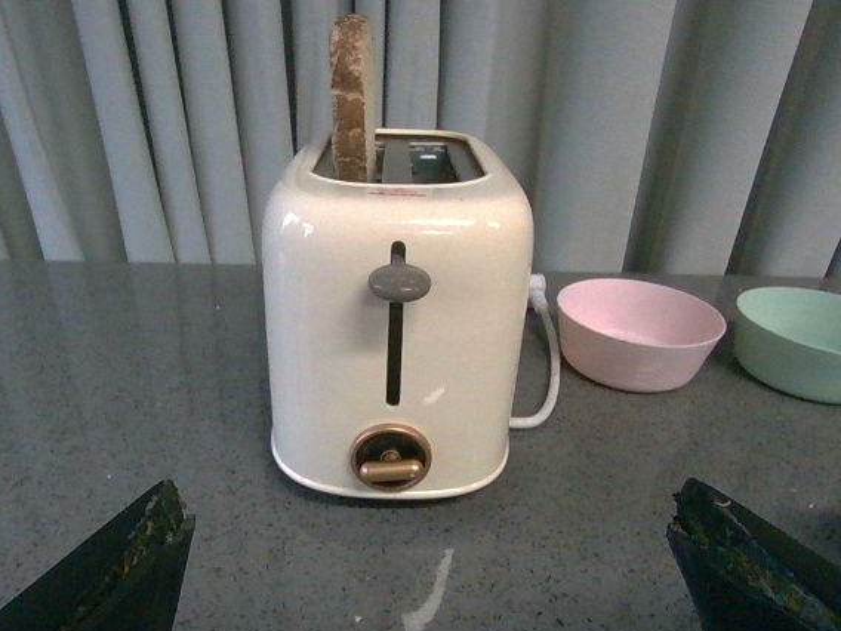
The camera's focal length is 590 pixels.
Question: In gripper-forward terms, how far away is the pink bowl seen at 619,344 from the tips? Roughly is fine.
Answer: 26 cm

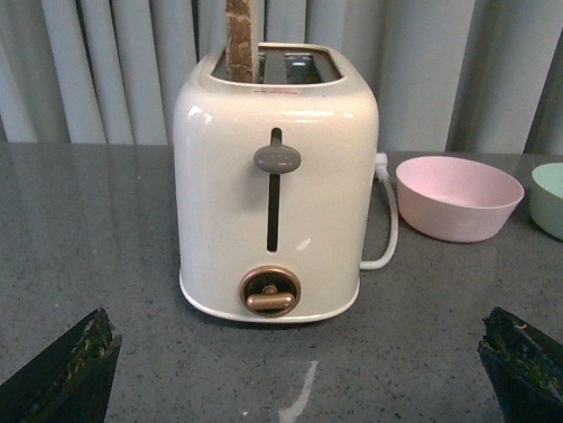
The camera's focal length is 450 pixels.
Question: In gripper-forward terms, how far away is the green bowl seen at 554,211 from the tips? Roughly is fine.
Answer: 28 cm

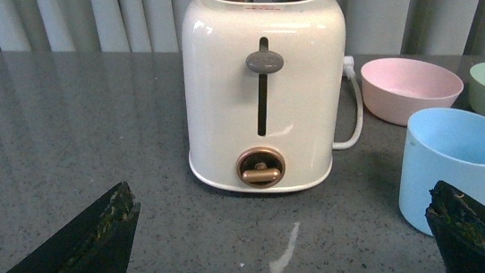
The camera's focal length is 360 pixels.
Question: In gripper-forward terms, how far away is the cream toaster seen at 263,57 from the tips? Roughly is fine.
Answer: 13 cm

